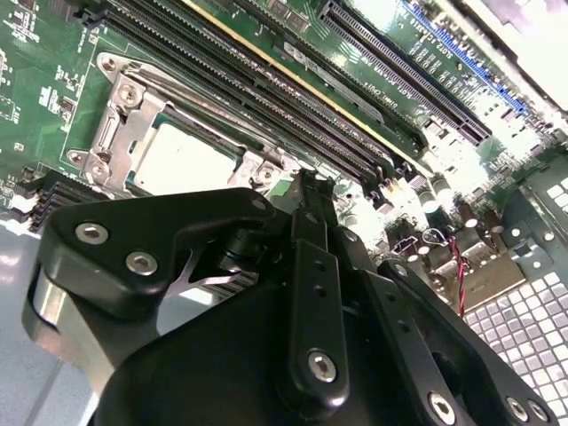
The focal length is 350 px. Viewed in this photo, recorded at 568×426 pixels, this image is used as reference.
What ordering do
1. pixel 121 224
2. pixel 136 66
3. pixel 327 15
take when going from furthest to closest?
pixel 136 66 → pixel 327 15 → pixel 121 224

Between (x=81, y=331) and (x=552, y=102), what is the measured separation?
11.1 cm

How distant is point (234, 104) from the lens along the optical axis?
0.493 ft

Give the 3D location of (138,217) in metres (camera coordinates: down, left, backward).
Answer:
(0.002, 0.035, -0.085)

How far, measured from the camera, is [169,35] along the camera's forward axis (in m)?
0.132

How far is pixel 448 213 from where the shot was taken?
19.0 centimetres

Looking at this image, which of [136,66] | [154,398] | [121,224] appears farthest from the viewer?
[136,66]

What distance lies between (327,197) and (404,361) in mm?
90

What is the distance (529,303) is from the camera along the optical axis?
167mm

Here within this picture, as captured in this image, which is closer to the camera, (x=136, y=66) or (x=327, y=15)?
(x=327, y=15)

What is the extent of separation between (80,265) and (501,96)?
0.165 meters

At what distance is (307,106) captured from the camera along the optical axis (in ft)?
0.499

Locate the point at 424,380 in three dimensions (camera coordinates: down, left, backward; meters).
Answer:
(0.033, -0.028, -0.068)

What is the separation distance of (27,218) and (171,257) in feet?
0.499

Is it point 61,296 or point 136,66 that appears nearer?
point 61,296

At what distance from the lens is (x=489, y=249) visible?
18.7 centimetres

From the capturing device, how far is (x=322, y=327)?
0.072 metres

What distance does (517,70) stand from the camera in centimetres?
7.4

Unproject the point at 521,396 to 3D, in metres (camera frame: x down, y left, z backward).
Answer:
(0.042, -0.054, -0.079)

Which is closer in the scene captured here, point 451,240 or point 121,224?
point 121,224

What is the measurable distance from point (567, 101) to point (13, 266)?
24.2 centimetres

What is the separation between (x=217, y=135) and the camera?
16.0 centimetres
